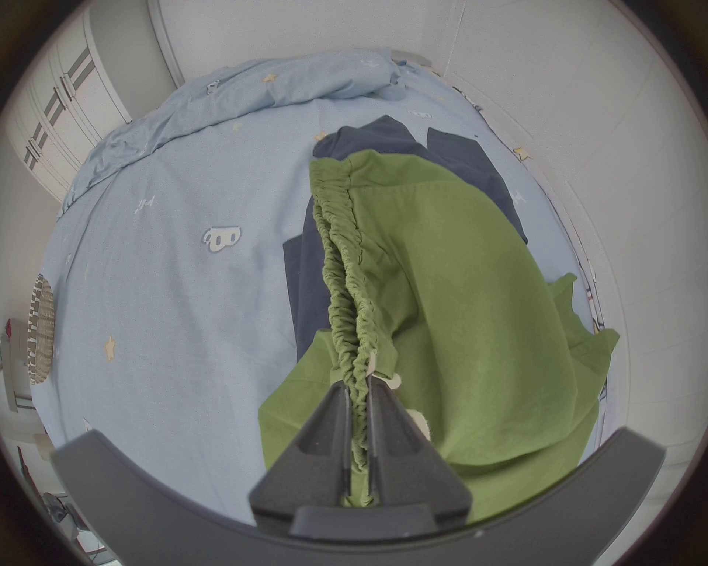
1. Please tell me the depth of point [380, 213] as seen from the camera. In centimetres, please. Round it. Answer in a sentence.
Measured from the camera, point [380, 213] is 13cm away.
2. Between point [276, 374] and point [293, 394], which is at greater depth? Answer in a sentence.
Between point [276, 374] and point [293, 394], the object deeper in the scene is point [276, 374].
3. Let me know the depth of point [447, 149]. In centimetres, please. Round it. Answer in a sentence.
Point [447, 149] is at a depth of 24cm.
